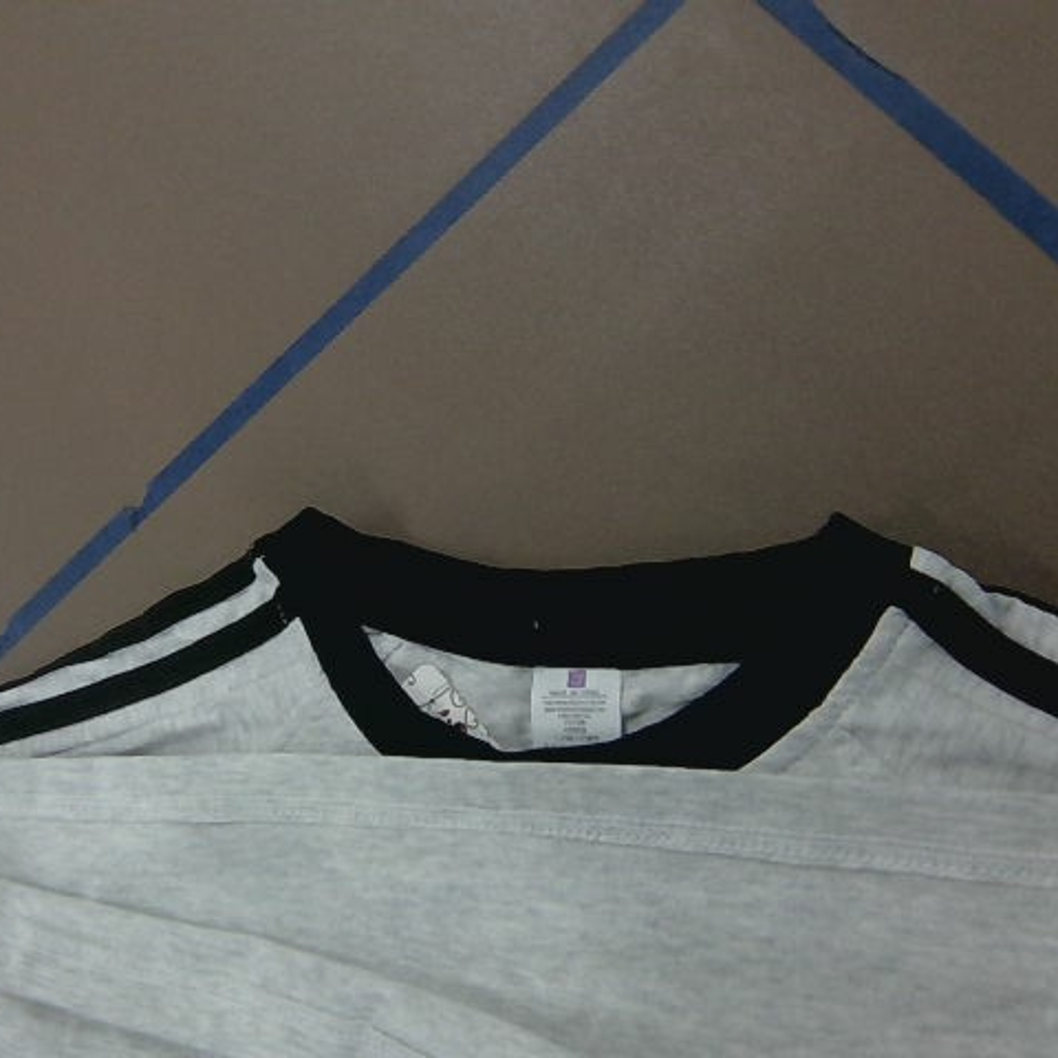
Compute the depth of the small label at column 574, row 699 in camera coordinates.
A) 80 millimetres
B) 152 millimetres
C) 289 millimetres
C)
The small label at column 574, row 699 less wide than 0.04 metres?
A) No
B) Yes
B)
